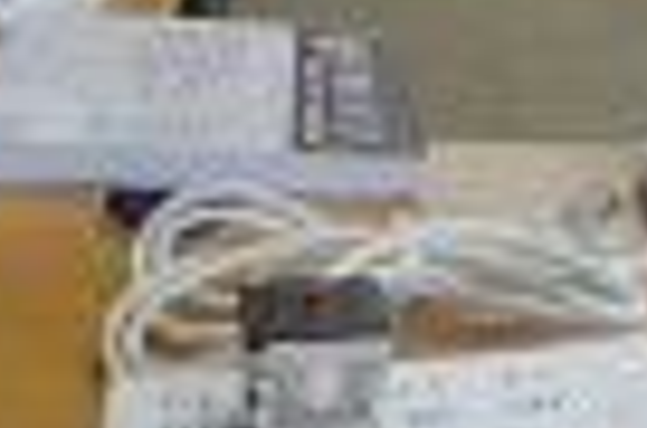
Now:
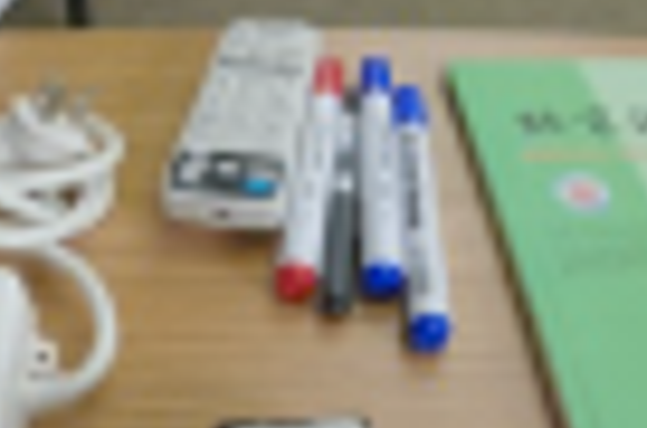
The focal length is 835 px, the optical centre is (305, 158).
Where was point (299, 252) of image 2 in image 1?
out of view
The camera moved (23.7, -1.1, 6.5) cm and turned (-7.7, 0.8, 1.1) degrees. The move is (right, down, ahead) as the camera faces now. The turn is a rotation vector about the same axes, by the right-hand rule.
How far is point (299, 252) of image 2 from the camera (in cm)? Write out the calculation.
Same point in image 1: out of view, so can't triangulate
Depth ≈ 29.9 cm
